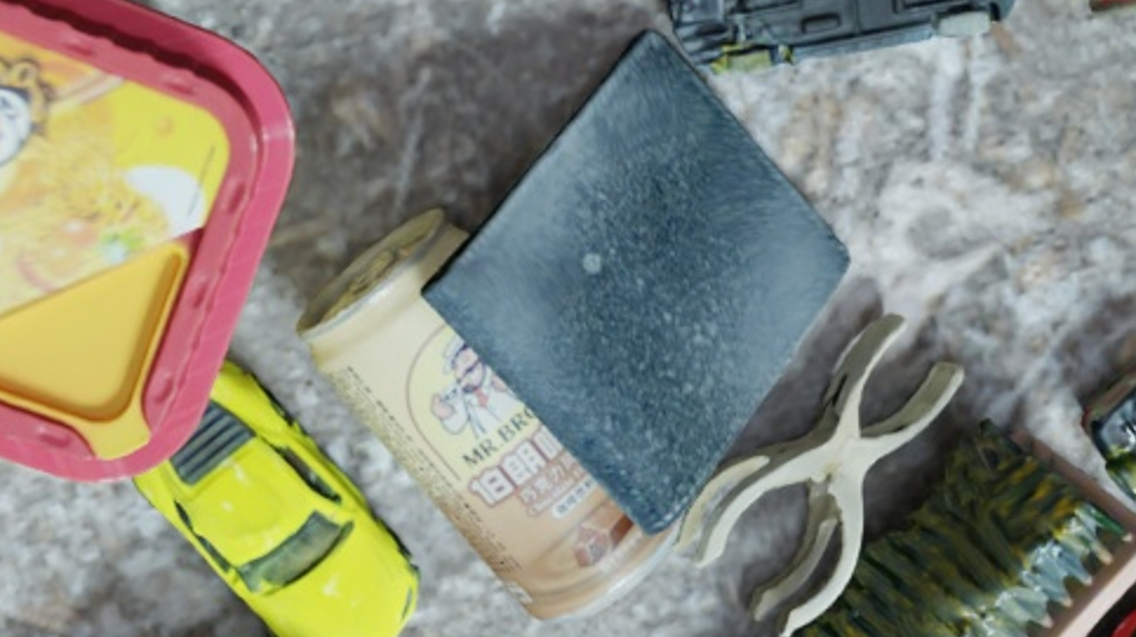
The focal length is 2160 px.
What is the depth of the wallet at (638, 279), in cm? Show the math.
Edge pixels: (763, 148), (536, 417)
Physical span ≈ 10.0 cm
Span in the image = √((763 − 536)² + (417 − 148)²) = 352 px
Distance = focal length × physical span ÷ span in the image = 2160 × 10.0 ÷ 352 = 61.4 cm
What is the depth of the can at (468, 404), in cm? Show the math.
Edge pixels: (358, 255), (600, 606)
Physical span ≈ 12.3 cm
Span in the image = √((600 − 358)² + (606 − 255)²) = 426 px
Distance = focal length × physical span ÷ span in the image = 2160 × 12.3 ÷ 426 = 62.4 cm
